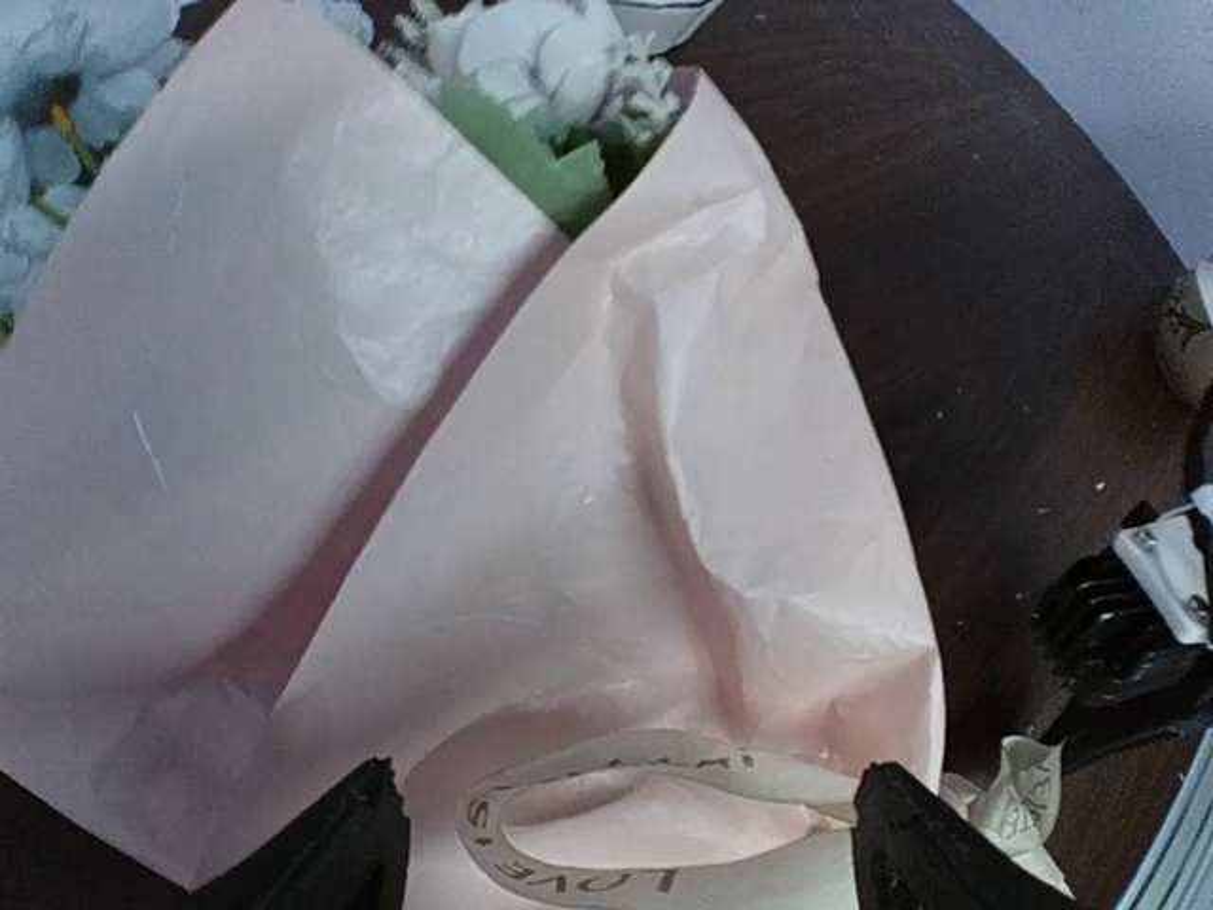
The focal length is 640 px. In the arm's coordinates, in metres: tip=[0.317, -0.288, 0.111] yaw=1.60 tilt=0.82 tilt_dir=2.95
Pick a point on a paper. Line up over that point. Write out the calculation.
Paper: at (296, 558)
Going straight down, the gripper lands at: (572, 771)
Error right in the picture ≈ -0.064 m
Error up in the picture ≈ 0.042 m
Picture right, in the arm's axes = (cos(yaw), sin(yaw)) = (cos(1.60), sin(1.60)) = (-0.029, 1.000)
Picture up, in the arm's axes = (-sin(yaw), cos(yaw)) = (-1.000, -0.029)
Move = error right × picture right + error up × picture up = -0.064 × (-0.029, 1.000) + 0.042 × (-1.000, -0.029) = (-0.040, -0.065) m
Target = tip + move = (0.317, -0.288) + (-0.040, -0.065) = (0.277, -0.353) m
Distance to move = √((-0.040)² + (-0.065)²) = 0.076 m
Lined up before moving (within 0.02 m)? 0.076 ≥ 0.02, so no
